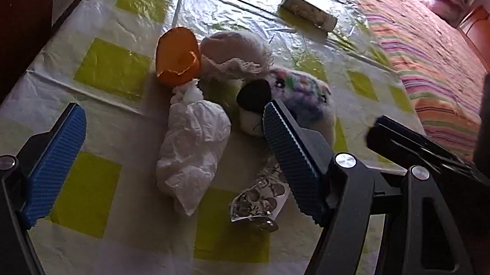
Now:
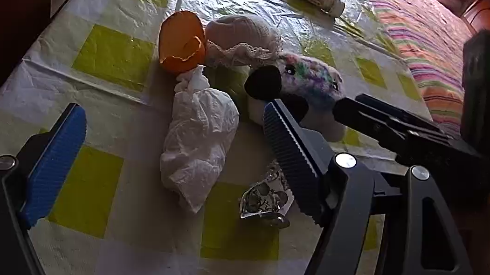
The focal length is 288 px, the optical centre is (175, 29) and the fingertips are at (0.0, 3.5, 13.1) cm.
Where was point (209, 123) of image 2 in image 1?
[202, 133]
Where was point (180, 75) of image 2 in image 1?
[176, 88]
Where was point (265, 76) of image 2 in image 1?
[255, 89]
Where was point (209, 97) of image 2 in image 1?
[202, 109]
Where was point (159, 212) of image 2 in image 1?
[154, 215]
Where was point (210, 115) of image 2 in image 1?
[203, 125]
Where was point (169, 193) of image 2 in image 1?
[165, 197]
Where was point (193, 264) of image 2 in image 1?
[187, 264]
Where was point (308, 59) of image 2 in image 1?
[298, 73]
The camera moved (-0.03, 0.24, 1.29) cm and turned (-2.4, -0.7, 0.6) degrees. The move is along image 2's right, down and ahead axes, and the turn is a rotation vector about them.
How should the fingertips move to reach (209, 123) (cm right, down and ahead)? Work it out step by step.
In image 1: (202, 133)
Lens distortion: small
With the camera's turn undone = (202, 133) rotated by (2.4, 0.7, -0.6) degrees = (206, 119)
Shift in y = 119 - 123 = -4 px, too small to triangulate
Depth ≈ 15.6 cm
Right of the camera ≈ 2.0 cm
Down from the camera ≈ 5.3 cm
Offset = (right, down, depth) - fingertips = (2.0, 5.3, 15.6) - (0.0, 3.5, 13.1) = (2.0, 1.8, 2.5) cm
Between the fingers? no
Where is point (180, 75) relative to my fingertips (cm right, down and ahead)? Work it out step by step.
In image 1: (176, 88)
Lens distortion: small
With the camera's turn undone = (176, 88) rotated by (2.4, 0.7, -0.6) degrees = (180, 76)
Shift in y = 76 - 75 = 1 px, too small to triangulate
Depth ≈ 19.8 cm
Right of the camera = (x - centre x) · depth / focal length = (180 - 175) · 19.8 / 288 = 0.3 cm
Down from the camera = (y - centre y) · depth / focal length = (75 - 29) · 19.8 / 288 = 3.2 cm
Offset = (right, down, depth) - fingertips = (0.3, 3.2, 19.8) - (0.0, 3.5, 13.1) = (0.3, -0.3, 6.7) cm
Between the fingers? no
